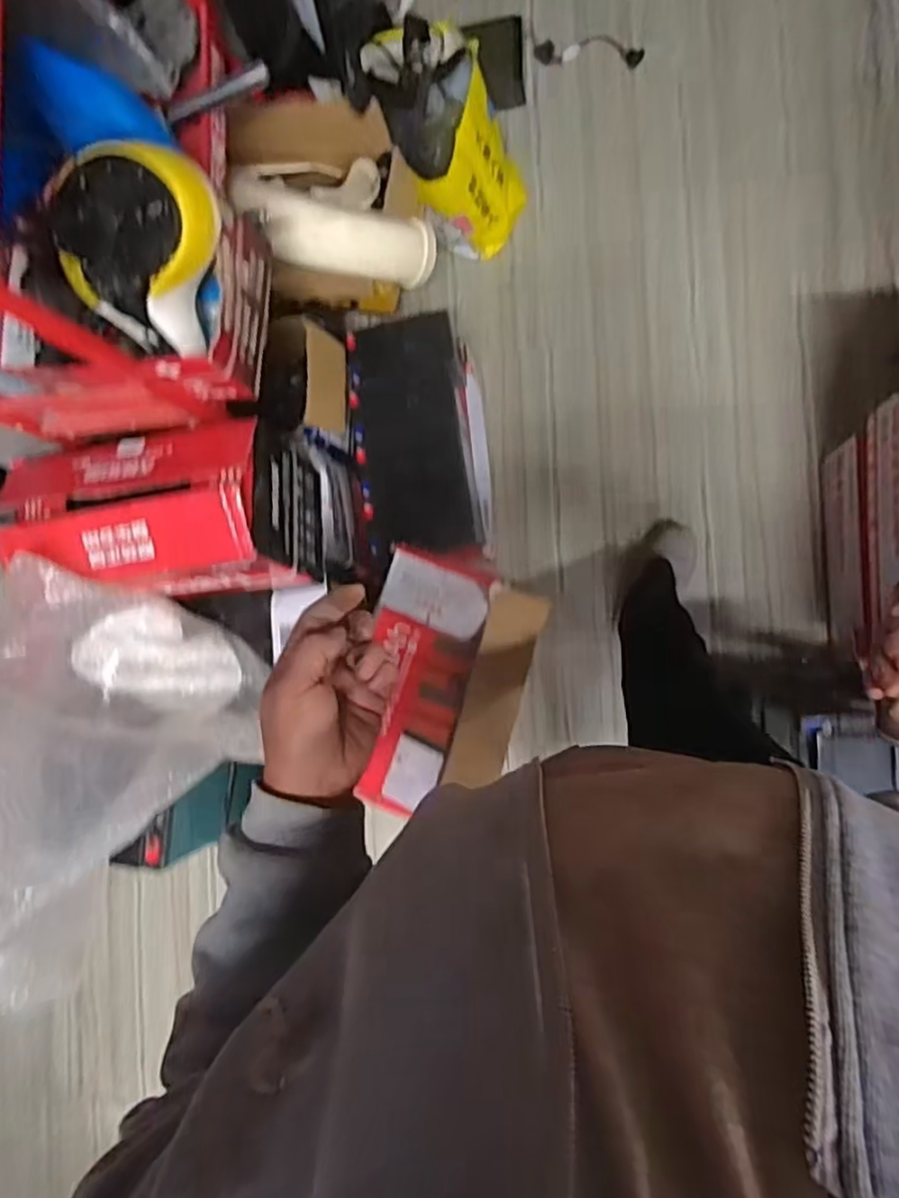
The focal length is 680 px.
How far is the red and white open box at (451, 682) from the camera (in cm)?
103.6
